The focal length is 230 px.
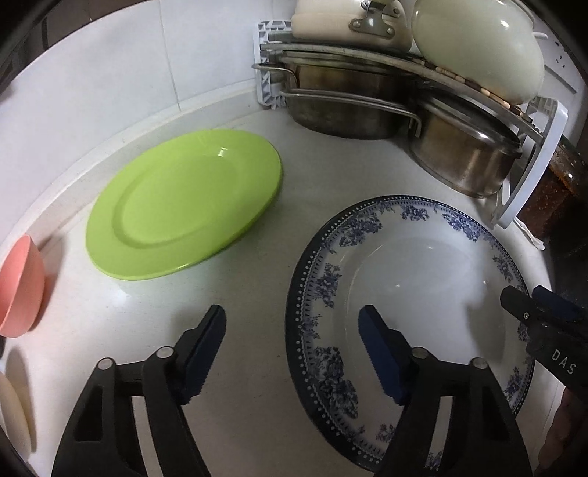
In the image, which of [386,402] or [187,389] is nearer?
[187,389]

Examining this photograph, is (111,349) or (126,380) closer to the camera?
(126,380)

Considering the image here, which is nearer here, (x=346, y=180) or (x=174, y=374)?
(x=174, y=374)

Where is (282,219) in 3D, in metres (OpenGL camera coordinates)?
(-0.008, 0.025, -0.184)

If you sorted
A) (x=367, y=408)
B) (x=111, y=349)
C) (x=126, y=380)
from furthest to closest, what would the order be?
(x=111, y=349) → (x=367, y=408) → (x=126, y=380)

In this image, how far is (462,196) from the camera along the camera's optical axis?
0.680 ft

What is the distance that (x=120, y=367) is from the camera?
0.199 ft

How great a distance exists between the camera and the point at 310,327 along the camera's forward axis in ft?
0.393

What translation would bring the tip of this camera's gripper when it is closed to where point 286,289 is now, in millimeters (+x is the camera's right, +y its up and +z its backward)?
(-4, 9, -17)

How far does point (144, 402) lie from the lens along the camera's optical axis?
0.317 feet

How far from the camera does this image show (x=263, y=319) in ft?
0.442

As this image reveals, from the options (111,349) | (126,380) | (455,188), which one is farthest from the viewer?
(455,188)

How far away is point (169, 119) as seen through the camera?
0.246 meters

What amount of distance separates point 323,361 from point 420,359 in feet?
0.187

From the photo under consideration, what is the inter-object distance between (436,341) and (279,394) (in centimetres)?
10.6

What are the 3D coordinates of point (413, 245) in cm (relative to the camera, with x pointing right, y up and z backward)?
(9.9, 0.3, -16.3)

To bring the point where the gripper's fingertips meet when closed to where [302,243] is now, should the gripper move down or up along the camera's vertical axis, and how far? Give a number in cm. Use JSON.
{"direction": "up", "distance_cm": 3.9}

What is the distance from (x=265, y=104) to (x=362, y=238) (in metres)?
0.304

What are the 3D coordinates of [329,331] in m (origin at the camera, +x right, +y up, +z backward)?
(0.022, -0.047, -0.122)

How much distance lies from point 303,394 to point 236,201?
0.509 feet

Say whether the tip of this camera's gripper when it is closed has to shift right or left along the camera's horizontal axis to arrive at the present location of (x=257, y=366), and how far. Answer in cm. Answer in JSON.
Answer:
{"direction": "left", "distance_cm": 2.0}

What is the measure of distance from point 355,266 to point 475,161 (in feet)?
0.630

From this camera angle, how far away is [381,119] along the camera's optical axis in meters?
0.241

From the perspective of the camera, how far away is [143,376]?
0.055m

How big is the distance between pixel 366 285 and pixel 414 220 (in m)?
0.077

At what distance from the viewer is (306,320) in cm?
12.2

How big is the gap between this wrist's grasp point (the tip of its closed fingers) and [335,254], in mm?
47
